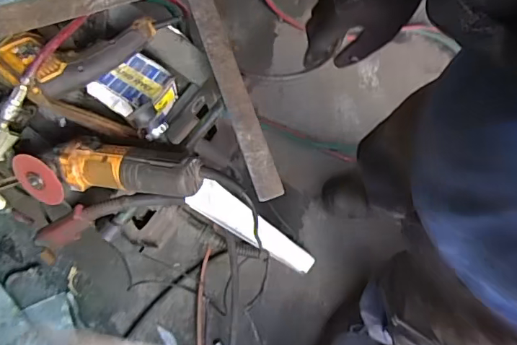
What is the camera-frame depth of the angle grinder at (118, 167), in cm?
64.5
